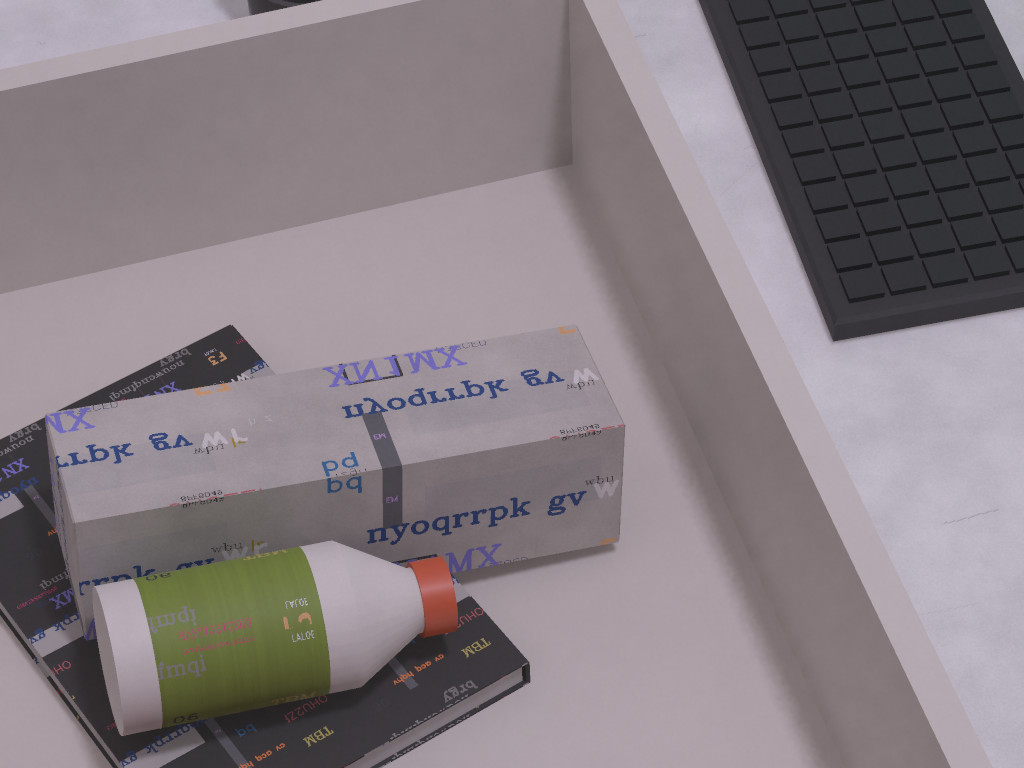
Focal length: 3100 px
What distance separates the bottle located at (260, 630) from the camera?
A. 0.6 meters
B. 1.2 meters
B. 1.2 meters
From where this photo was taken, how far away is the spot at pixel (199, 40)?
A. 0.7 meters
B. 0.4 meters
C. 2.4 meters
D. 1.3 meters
D. 1.3 meters
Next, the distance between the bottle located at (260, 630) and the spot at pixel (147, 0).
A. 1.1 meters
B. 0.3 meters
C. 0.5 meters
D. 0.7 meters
C. 0.5 meters
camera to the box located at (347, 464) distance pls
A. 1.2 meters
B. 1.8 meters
A. 1.2 meters
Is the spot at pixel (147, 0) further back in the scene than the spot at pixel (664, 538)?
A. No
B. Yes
B. Yes
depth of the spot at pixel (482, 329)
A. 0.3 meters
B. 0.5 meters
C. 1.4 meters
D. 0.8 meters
C. 1.4 meters
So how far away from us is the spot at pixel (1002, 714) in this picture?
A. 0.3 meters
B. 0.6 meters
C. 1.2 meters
C. 1.2 meters
